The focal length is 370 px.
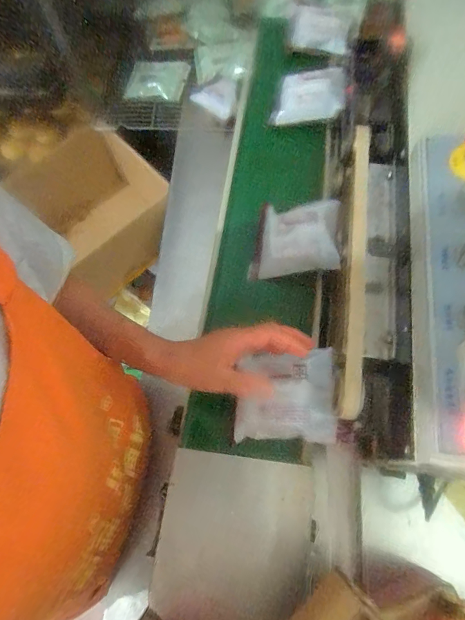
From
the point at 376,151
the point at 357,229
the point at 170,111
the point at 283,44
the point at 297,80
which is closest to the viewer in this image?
the point at 357,229

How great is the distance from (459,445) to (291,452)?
0.176 m

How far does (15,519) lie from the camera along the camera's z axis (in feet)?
0.796

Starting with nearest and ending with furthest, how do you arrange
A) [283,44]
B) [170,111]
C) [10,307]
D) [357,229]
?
[10,307] → [357,229] → [283,44] → [170,111]

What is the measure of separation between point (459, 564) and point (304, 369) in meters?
0.366

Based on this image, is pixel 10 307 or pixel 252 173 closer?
pixel 10 307

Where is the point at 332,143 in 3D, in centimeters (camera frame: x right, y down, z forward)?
(15.1, -25.1, 56.2)

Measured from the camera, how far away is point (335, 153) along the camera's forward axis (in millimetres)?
560

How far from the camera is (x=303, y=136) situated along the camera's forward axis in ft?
1.931

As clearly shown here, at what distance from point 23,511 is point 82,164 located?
1.037m

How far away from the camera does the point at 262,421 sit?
395mm

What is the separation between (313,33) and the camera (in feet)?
2.181

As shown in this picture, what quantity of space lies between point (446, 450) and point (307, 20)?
751 millimetres

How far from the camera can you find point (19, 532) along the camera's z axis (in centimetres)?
24.8

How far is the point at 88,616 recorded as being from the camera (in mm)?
503

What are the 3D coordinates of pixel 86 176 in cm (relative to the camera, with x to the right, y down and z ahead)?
(-42.4, -38.7, 108.7)

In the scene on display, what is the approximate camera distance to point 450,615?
0.397 metres

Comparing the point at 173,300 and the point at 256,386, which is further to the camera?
the point at 173,300

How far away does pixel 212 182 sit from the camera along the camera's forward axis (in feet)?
2.522

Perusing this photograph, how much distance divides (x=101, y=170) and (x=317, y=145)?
72.4 centimetres

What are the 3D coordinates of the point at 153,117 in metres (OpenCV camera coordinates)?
(-0.177, -0.432, 0.839)

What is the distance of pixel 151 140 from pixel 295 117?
14.44 inches

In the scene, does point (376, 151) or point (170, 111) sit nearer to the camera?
point (376, 151)
